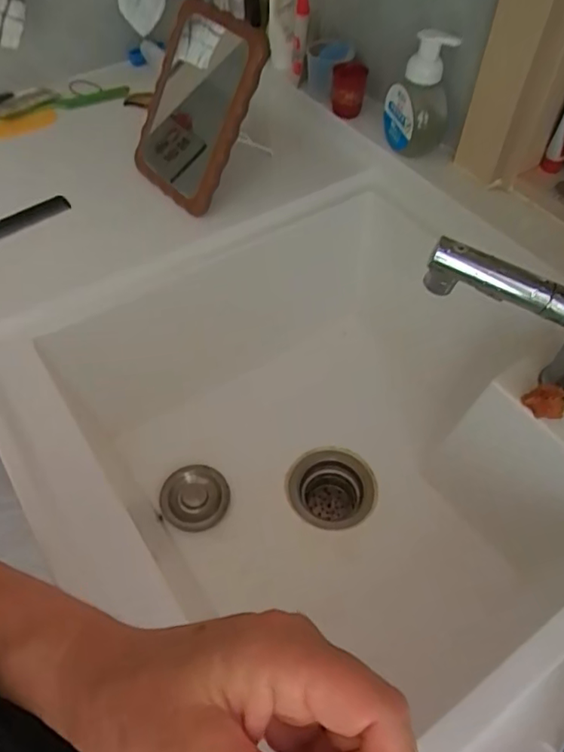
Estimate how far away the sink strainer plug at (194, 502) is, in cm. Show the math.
Edges: (159, 498), (230, 498)
Physical size ≈ 8.8 cm
Apparent size = 230 - 159 = 71 px
Focal length ≈ 550 px
Depth = focal length × physical size / apparent size = 550 × 8.8 / 71 = 68.2 cm
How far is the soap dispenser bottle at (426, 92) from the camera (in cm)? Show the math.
Edges: (431, 28), (408, 157)
Physical size ≈ 15.9 cm
Apparent size = √((431 - 408)² + (157 - 28)²) = 131 px
Depth = focal length × physical size / apparent size = 550 × 15.9 / 131 = 66.8 cm
